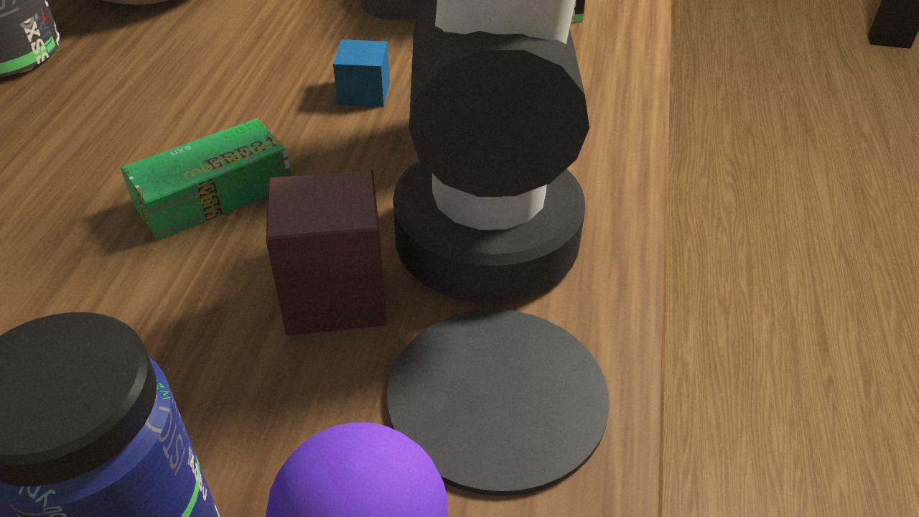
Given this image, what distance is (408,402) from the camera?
0.374 meters

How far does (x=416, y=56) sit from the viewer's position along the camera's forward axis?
371 mm

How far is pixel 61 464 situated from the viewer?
0.226 meters

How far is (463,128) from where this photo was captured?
0.354 metres

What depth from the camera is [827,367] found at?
4.099ft

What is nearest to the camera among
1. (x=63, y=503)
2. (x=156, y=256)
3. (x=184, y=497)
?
(x=63, y=503)

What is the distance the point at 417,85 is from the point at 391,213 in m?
0.137

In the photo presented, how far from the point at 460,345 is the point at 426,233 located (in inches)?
2.32

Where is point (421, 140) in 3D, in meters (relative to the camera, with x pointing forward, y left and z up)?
(0.358, 0.016, 0.052)

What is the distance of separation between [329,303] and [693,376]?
950 millimetres

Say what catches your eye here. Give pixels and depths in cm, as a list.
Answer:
- cube (362, 73): 53.4 cm
- box (205, 177): 45.1 cm

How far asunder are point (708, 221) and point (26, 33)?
3.915ft

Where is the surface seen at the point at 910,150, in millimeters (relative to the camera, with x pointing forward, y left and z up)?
(1647, -904, 217)

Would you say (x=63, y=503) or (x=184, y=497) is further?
(x=184, y=497)

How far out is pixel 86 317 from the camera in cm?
25.7

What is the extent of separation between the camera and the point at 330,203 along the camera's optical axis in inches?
14.85

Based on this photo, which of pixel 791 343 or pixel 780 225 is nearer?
pixel 791 343

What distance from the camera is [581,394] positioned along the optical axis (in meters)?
0.378
